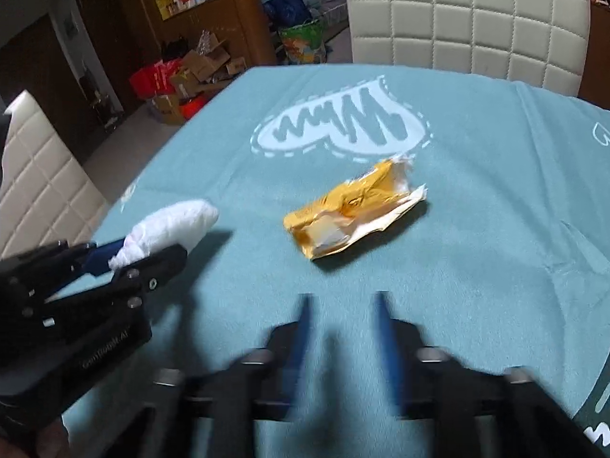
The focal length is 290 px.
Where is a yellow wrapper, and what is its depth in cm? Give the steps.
Pixel: (366, 205)
Edges: (297, 243), (407, 181)
Size in pixels = sqrt((407 - 297)^2 + (243 - 181)^2) = 126 px
Physical size ≈ 7.6 cm
Distance = focal length * physical size / size in pixels = 290 * 7.6 / 126 = 17.5 cm
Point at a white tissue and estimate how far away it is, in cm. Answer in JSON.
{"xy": [183, 222], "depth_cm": 16.1}
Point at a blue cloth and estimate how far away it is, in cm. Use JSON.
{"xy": [558, 205], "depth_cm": 17.2}
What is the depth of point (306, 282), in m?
0.166
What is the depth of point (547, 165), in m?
0.197
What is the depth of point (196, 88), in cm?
184.7
